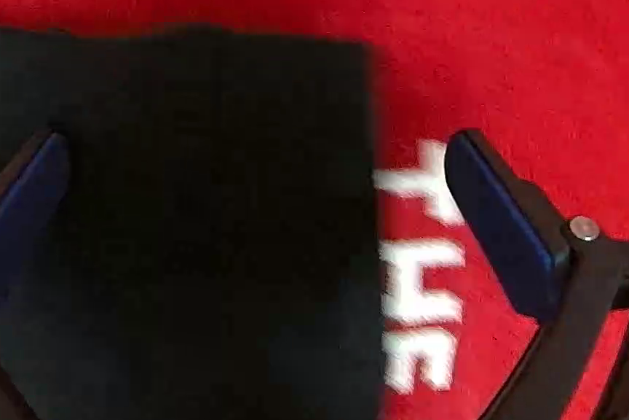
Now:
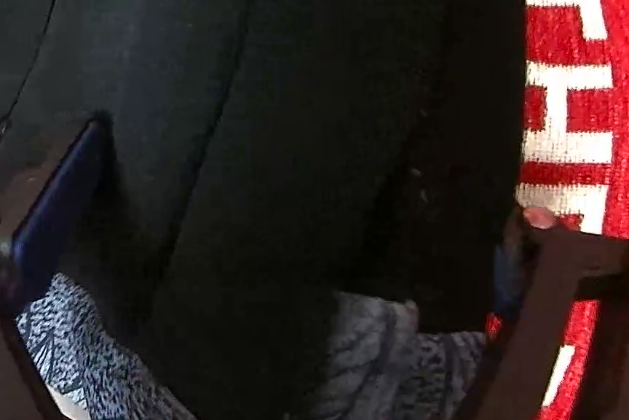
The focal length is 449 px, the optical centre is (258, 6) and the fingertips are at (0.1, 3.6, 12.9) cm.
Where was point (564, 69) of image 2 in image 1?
[414, 247]
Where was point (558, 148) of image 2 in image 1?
[411, 308]
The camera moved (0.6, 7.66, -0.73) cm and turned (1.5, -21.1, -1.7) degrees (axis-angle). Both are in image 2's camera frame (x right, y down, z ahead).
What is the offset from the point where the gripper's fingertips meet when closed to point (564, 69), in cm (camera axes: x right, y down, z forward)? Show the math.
Same point in image 1: (414, 247)
Lens distortion: too large to triangulate
Depth by eye ~ 12.0 cm
Right of the camera ~ 10.0 cm
Down from the camera ~ 2.0 cm
Offset = (right, down, depth) - fingertips = (10.0, 2.0, 12.0) - (0.1, 3.6, 12.9) = (9.9, -1.6, -0.9) cm
Would the fingertips close on that exact spot? no
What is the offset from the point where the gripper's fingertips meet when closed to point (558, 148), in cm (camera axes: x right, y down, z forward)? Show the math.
Same point in image 1: (411, 308)
Lens distortion: too large to triangulate
Depth by eye ~ 11.0 cm
Right of the camera ~ 9.2 cm
Down from the camera ~ 4.3 cm
Offset = (right, down, depth) - fingertips = (9.2, 4.3, 11.0) - (0.1, 3.6, 12.9) = (9.1, 0.7, -1.9) cm
Would the fingertips close on that exact spot? no
